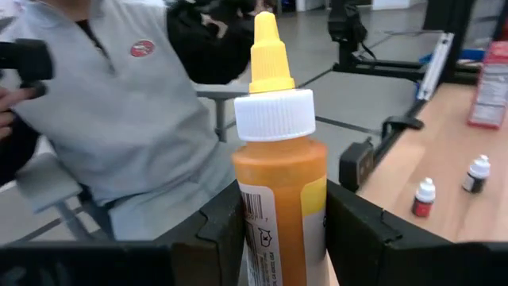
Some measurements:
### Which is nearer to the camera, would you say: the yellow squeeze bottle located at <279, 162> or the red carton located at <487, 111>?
the yellow squeeze bottle

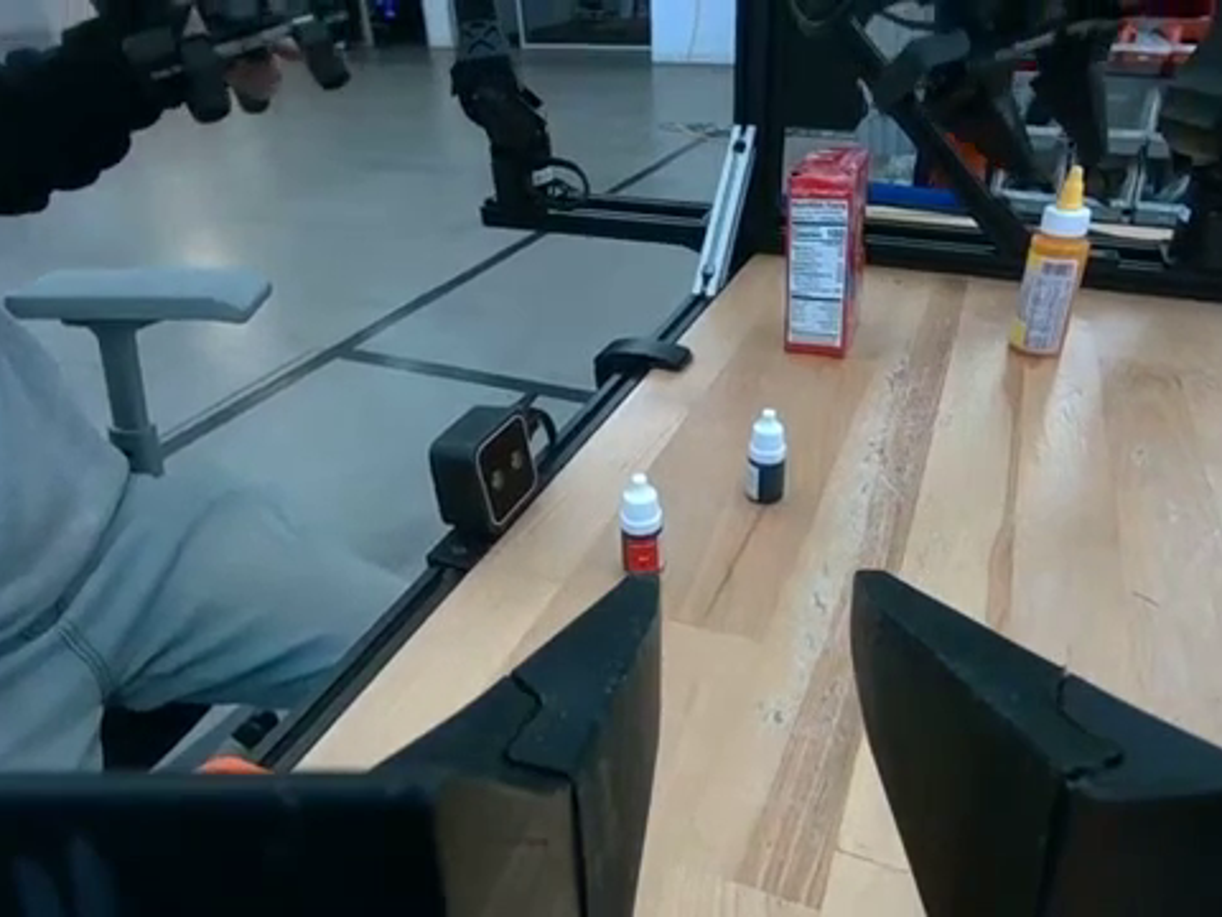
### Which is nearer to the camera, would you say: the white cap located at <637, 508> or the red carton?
the white cap

